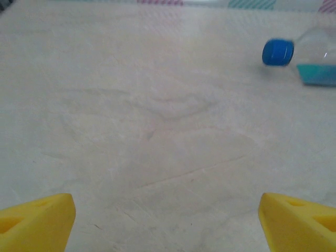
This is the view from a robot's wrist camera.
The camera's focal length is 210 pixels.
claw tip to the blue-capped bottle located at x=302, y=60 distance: 11 inches
